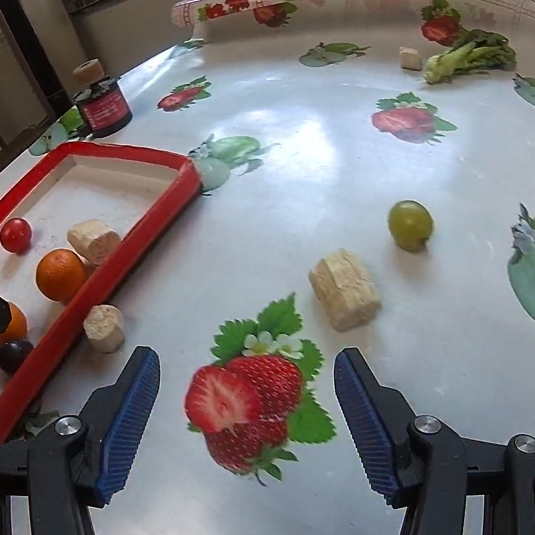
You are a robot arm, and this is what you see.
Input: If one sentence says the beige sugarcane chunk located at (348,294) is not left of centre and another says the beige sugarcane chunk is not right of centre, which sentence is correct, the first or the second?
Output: the first
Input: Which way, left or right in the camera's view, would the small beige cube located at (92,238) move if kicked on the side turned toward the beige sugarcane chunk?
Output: left
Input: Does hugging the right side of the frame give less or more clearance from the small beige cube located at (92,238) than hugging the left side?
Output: more
